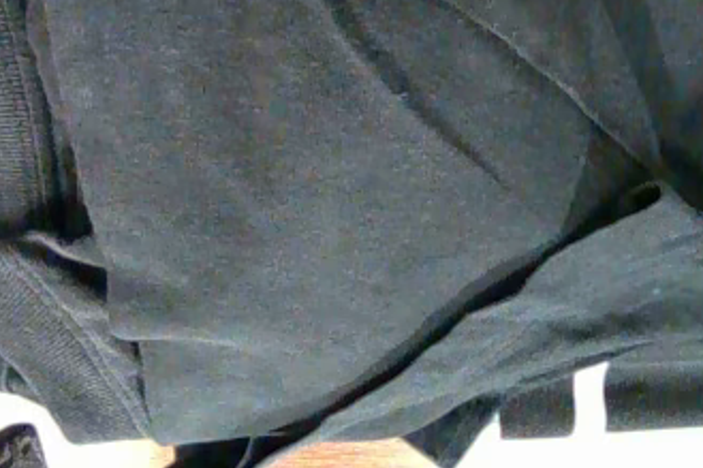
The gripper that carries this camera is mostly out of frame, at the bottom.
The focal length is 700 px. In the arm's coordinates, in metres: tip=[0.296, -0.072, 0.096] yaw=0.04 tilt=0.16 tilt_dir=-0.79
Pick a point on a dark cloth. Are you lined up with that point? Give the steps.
Dark cloth: pixel (439, 125)
Going straight down, the gripper lands at: (355, 195)
Offset right in the picture ~ 0.019 m
Offset up in the picture ~ 0.015 m
Picture right, in the arm's axes = (cos(yaw), sin(yaw)) = (cos(0.04), sin(0.04)) = (0.999, 0.040)
Picture up, in the arm's axes = (-sin(yaw), cos(yaw)) = (-0.040, 0.999)
Move = offset right * picture right + offset up * picture up = 0.019 * (0.999, 0.040) + 0.015 * (-0.040, 0.999) = (0.018, 0.016) m
Goal = tip + move = (0.296, -0.072) + (0.018, 0.016) = (0.314, -0.056) m
Length of the move = sqrt(0.018**2 + 0.016**2) = 0.024 m
Lined up (within 0.02 m)? 0.024 >= 0.02, so no
